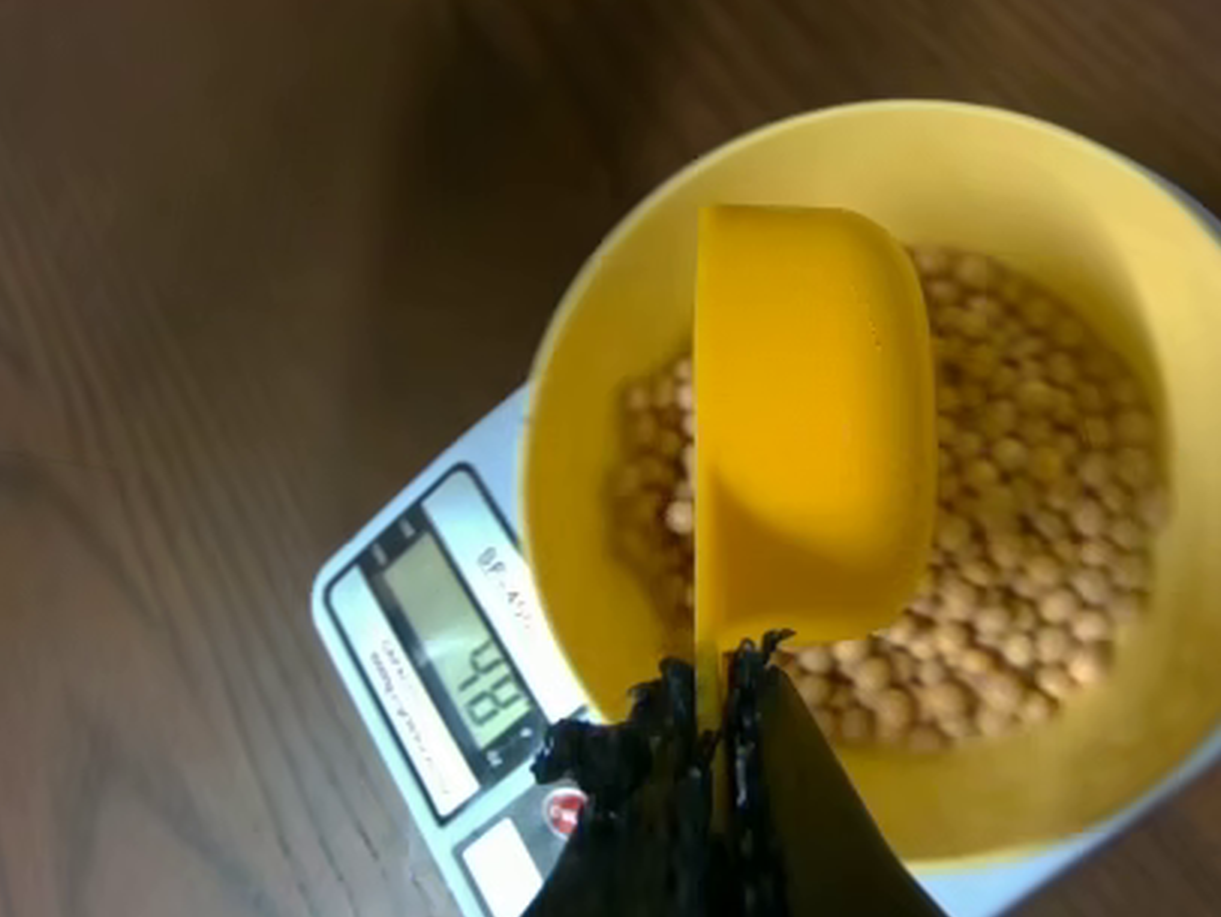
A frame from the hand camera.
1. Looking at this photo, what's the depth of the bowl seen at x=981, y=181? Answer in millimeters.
170 mm from the camera.
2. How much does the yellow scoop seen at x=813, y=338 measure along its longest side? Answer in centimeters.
close to 5.5 cm
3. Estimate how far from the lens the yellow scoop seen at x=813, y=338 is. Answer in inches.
I'd estimate 4.6 in.
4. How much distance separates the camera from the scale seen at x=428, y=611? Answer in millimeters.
About 240 mm.
